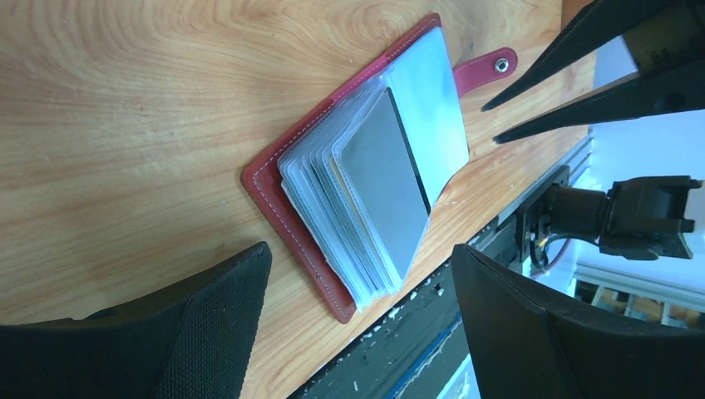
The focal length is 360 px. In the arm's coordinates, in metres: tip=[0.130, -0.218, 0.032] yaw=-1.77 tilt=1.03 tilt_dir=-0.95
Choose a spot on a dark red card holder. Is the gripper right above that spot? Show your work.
Dark red card holder: at (475, 72)
Where the gripper would land: (329, 239)
Offset right in the image ≈ 0.144 m
Offset up in the image ≈ 0.089 m
Image right, in the arm's axes = (cos(yaw), sin(yaw)) = (cos(-1.77), sin(-1.77)) = (-0.198, -0.980)
Image up, in the arm's axes = (-sin(yaw), cos(yaw)) = (0.980, -0.198)
Move = offset right · image right + offset up · image up = 0.144 · (-0.198, -0.980) + 0.089 · (0.980, -0.198) = (0.059, -0.159) m
Goal = tip + move = (0.130, -0.218) + (0.059, -0.159) = (0.189, -0.377) m
Length of the move = √(0.059² + (-0.159)²) = 0.170 m
Lined up (within 0.02 m)? 0.170 ≥ 0.02, so no
